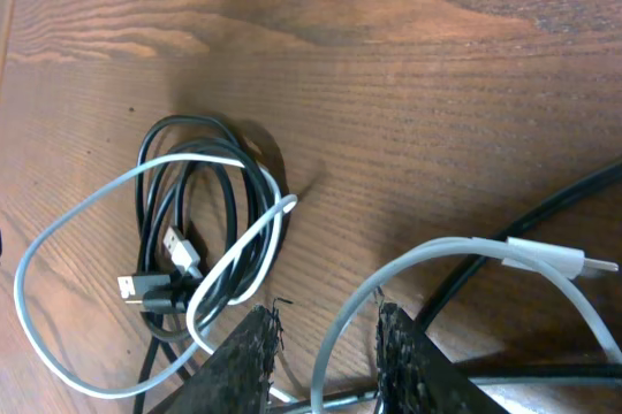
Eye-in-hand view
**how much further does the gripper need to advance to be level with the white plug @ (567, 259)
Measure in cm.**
approximately 0.5 centimeters

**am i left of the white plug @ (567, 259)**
yep

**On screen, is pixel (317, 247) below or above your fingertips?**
above

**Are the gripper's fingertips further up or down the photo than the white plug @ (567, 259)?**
down

